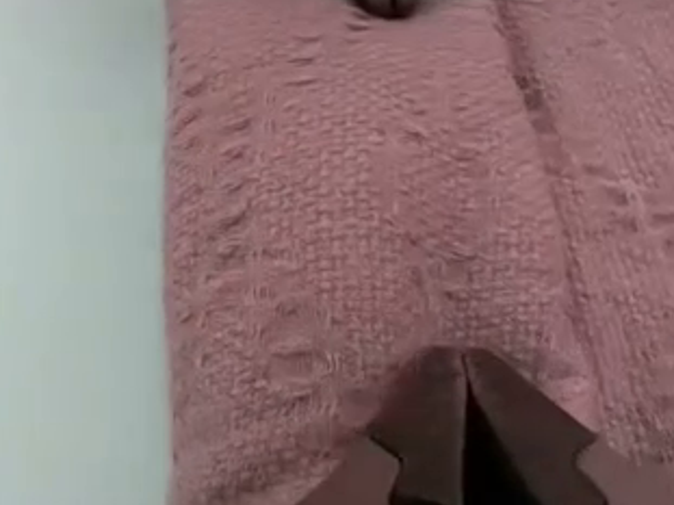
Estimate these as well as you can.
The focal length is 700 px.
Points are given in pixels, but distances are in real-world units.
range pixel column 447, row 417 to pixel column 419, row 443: 0.8 centimeters
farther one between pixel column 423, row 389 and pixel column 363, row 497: Pixel column 423, row 389
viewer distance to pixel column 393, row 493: 6.2 centimeters
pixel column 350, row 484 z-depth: 6.4 centimeters
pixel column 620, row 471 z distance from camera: 6.5 centimeters
